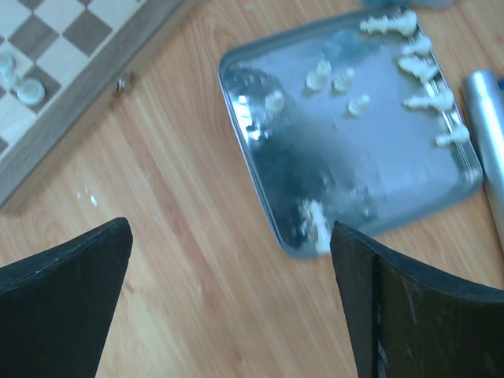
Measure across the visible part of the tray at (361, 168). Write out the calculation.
Physical span ≈ 19.3 cm
Edge pixels: (311, 22), (387, 230)
Span in pixels = √((387 - 311)² + (230 - 22)²) = 221 px
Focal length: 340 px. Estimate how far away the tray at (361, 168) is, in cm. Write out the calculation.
Depth = focal length · physical span / span in pixels = 340 · 19.3 / 221 = 29.7 cm
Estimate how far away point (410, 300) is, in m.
0.077
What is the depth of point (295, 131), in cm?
29.3
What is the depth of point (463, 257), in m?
0.290
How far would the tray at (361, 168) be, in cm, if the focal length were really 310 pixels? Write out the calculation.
Depth = focal length · physical span / span in pixels = 310 · 19.3 / 221 = 27.1 cm
